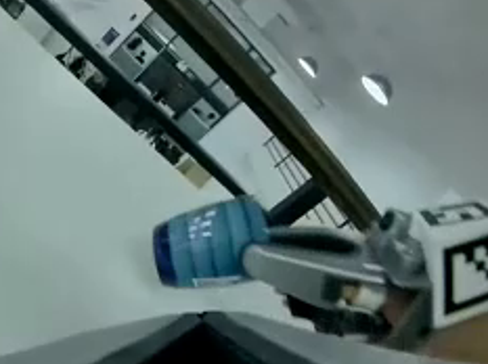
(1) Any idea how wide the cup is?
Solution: 6.8 centimetres
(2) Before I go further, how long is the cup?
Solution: 10.5 centimetres
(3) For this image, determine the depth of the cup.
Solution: 25.6 centimetres
